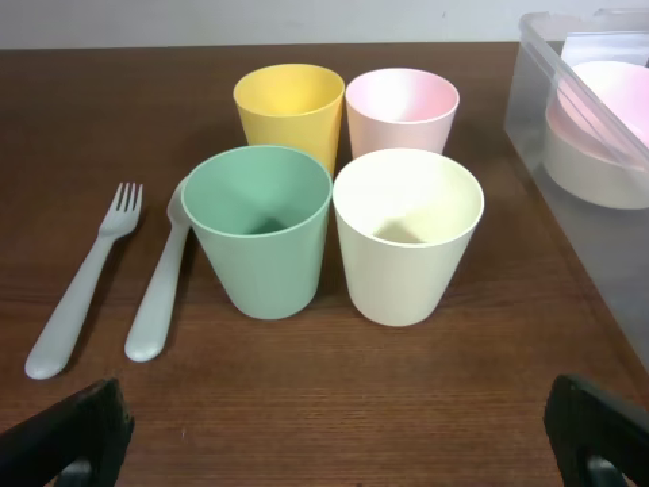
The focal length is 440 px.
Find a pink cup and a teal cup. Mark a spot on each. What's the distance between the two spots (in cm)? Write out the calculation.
Pink cup: pixel (402, 100), depth ≈ 33.2 cm
Teal cup: pixel (257, 190), depth ≈ 27.0 cm
Offset in the image plane ≈ 12.3 cm
Depth offset = 33.2 − 27.0 = 6.2 cm
Distance = √(offset in the image plane² + depth offset²) = √(12.3² + 6.2²) = 13.8 cm
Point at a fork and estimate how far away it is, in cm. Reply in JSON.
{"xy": [53, 346], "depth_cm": 25.0}
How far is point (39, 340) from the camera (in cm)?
25.4
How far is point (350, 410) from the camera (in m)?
0.23
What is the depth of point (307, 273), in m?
0.25
